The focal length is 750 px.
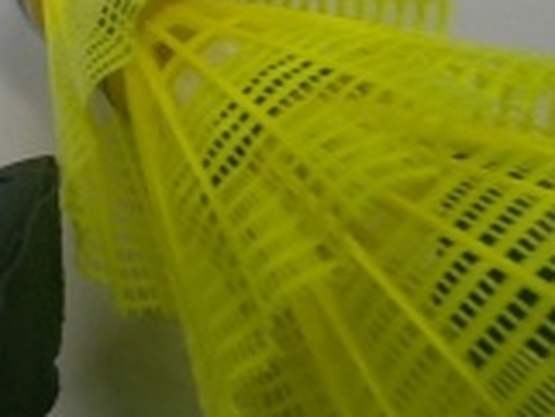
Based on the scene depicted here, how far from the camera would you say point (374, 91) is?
3.29 inches

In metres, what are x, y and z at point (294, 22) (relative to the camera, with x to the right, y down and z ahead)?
(0.002, -0.024, 0.095)

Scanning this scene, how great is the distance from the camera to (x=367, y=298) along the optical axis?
7.6 cm

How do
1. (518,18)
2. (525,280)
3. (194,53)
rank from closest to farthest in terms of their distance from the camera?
(525,280) → (194,53) → (518,18)

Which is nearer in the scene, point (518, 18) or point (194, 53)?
point (194, 53)

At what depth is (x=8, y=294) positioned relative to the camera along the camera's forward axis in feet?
0.226

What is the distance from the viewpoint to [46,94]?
0.449 feet

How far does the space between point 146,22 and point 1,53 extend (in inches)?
2.29

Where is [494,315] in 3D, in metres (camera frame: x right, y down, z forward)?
(0.019, 0.009, 0.069)

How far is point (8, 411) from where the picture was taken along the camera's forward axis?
70mm

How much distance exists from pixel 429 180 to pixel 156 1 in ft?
0.149

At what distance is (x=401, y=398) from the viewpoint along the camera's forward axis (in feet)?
0.245

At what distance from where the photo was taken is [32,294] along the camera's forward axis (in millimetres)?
78

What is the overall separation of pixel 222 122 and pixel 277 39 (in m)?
0.015

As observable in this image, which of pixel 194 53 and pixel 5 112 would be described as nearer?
pixel 194 53

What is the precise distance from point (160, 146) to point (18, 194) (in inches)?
0.68

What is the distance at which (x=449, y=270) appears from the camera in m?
0.072
